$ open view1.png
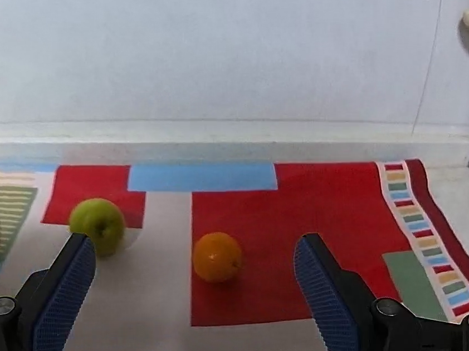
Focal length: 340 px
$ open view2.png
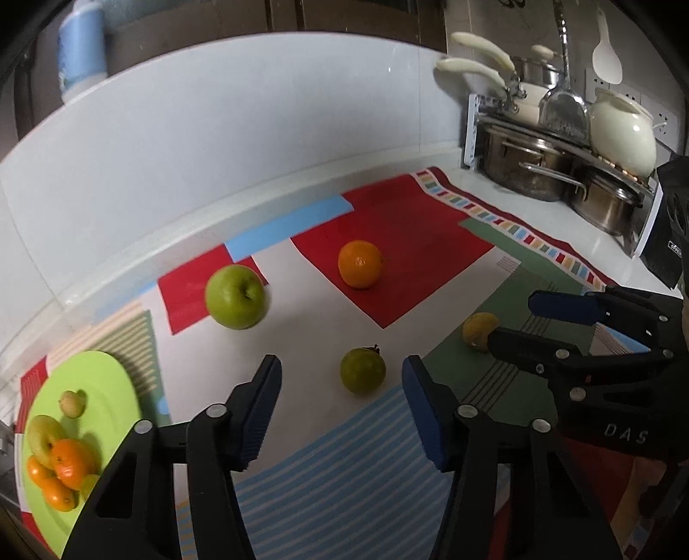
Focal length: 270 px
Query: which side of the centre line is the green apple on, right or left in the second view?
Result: left
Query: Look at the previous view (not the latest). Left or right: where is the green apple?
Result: left
